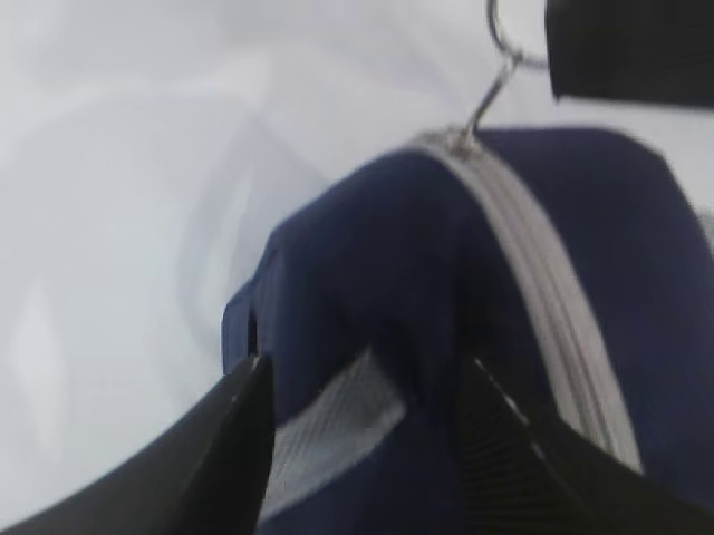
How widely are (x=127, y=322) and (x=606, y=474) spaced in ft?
0.952

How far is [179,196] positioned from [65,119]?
0.083 metres

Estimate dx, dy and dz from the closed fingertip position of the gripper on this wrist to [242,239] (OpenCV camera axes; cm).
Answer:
(-7.2, -3.8, 21.3)

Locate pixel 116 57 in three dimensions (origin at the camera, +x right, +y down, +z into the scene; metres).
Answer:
(-0.153, -0.122, 0.353)

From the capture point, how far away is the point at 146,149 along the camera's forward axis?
34.0 cm

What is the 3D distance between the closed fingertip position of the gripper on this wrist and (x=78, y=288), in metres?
0.250

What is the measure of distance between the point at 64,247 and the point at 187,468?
284 millimetres

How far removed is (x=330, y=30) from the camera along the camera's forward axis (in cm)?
38.5

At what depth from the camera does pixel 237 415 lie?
0.089 meters

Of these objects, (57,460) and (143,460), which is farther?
(57,460)

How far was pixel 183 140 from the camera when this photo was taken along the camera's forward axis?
0.346 meters

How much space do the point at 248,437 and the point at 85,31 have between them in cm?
34.7

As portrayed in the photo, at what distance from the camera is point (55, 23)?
0.352m

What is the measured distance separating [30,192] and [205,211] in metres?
0.098

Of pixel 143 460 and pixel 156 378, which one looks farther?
pixel 156 378

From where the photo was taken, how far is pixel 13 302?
0.303 m

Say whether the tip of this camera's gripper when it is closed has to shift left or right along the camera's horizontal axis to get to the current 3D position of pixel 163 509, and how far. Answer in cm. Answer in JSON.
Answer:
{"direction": "left", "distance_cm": 2.5}

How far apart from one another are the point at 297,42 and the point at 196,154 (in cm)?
10.6

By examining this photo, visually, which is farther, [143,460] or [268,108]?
[268,108]

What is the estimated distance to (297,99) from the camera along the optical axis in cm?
36.7

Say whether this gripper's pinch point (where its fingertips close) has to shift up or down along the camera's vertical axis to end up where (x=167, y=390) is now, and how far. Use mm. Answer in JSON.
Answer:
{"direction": "down", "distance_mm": 46}

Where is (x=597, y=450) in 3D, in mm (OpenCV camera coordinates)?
(35, 29, 81)

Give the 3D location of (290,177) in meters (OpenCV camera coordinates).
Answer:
(-0.042, -0.046, 0.350)

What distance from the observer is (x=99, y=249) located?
320mm

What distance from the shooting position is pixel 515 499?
0.085 m
